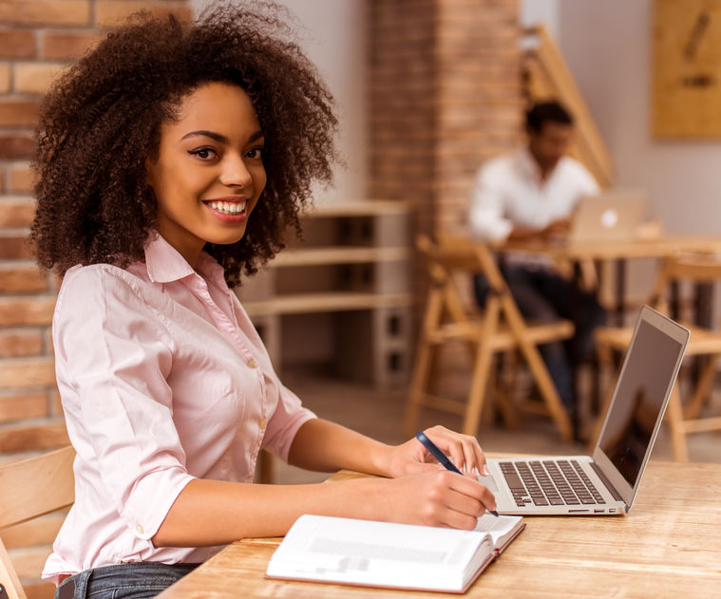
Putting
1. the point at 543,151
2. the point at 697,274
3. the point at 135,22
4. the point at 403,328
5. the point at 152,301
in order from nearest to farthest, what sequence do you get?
1. the point at 152,301
2. the point at 135,22
3. the point at 697,274
4. the point at 543,151
5. the point at 403,328

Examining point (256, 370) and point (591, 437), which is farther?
point (591, 437)

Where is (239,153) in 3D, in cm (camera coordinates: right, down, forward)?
(-17, -21, 153)

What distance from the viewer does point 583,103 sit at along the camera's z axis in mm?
7125

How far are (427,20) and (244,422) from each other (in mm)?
4810

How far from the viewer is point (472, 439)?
4.82 ft

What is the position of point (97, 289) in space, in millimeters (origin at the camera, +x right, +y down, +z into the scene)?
(-334, -13, 1384)

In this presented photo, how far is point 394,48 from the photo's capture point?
6.28 m

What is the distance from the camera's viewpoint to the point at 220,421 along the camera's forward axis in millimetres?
1468

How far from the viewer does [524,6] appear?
696 centimetres

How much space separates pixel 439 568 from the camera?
112 cm

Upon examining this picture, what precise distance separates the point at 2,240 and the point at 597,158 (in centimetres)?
516

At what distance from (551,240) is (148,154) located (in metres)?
3.66

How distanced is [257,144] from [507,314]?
3166 mm

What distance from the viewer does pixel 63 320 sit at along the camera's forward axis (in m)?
1.39

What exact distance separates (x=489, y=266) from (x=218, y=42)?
3.02m

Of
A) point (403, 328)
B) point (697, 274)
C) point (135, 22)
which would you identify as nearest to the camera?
point (135, 22)

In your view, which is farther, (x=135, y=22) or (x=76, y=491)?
(x=135, y=22)

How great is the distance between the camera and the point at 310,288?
21.4 ft

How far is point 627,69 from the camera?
6.96 m

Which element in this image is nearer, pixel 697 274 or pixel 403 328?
pixel 697 274

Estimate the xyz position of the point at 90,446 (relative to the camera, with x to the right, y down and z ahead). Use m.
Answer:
(-0.34, 0.19, 1.38)

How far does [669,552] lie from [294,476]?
3.00 meters
